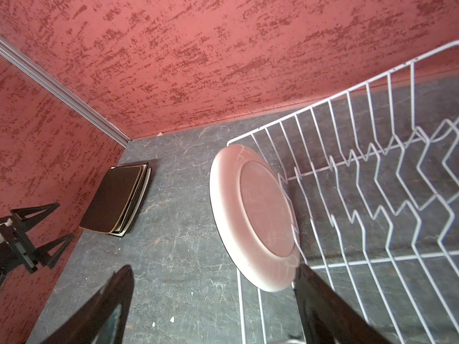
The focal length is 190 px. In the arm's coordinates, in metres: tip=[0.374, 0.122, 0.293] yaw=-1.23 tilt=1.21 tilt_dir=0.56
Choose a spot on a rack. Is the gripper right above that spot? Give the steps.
Rack: pixel (385, 178)
Going straight down, the gripper lands at: (308, 315)
Error right in the image ≈ 0.167 m
Error up in the image ≈ 0.158 m
Image right, in the arm's axes = (cos(yaw), sin(yaw)) = (cos(-1.23), sin(-1.23)) = (0.334, -0.942)
Image up, in the arm's axes = (-sin(yaw), cos(yaw)) = (0.942, 0.334)
Move = error right × image right + error up × image up = 0.167 × (0.334, -0.942) + 0.158 × (0.942, 0.334) = (0.205, -0.105) m
Goal = tip + move = (0.374, 0.122) + (0.205, -0.105) = (0.579, 0.017) m
Length of the move = √(0.205² + (-0.105)²) = 0.230 m
Lined up (within 0.02 m)? 0.230 ≥ 0.02, so no
